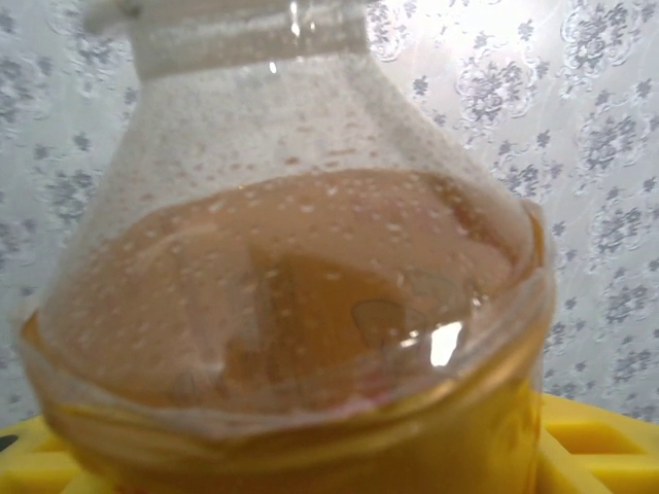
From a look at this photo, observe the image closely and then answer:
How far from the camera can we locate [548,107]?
12.83 inches

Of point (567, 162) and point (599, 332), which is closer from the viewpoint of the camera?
point (567, 162)

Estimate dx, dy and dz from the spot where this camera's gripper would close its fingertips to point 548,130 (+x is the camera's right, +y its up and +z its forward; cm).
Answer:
(17.6, 13.3, 24.0)

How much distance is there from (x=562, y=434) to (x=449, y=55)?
0.988 ft

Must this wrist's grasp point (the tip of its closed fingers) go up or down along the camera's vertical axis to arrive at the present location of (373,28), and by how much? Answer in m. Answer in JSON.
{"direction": "up", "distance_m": 0.196}

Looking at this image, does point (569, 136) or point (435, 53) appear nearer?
point (435, 53)

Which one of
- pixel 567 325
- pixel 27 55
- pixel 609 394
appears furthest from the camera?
pixel 609 394

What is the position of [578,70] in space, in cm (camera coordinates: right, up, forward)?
(19.3, 14.0, 31.7)

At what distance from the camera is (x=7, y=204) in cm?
32.3

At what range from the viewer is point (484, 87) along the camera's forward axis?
0.316 m

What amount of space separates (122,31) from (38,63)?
6.3 centimetres

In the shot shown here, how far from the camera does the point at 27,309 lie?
36.2 centimetres

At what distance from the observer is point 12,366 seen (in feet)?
1.259

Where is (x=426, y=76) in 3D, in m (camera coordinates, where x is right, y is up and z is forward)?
(0.071, 0.132, 0.310)

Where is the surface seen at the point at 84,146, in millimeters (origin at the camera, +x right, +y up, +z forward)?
(-194, 78, 311)

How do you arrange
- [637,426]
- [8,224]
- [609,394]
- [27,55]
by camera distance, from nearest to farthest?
1. [637,426]
2. [27,55]
3. [8,224]
4. [609,394]

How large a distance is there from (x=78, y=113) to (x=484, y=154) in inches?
12.64

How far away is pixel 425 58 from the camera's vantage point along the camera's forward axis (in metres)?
0.305

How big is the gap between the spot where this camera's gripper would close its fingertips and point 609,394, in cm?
50.0

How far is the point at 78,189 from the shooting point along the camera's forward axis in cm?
32.3

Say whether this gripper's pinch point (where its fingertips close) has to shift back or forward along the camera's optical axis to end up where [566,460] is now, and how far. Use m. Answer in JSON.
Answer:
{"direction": "back", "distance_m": 0.035}

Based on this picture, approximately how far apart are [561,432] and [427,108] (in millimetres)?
292

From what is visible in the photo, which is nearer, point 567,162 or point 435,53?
point 435,53

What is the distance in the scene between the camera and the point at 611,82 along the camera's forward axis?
0.322m

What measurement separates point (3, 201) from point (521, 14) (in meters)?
0.430

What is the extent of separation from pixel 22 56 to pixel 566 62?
15.95 inches

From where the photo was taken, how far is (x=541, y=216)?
36.3cm
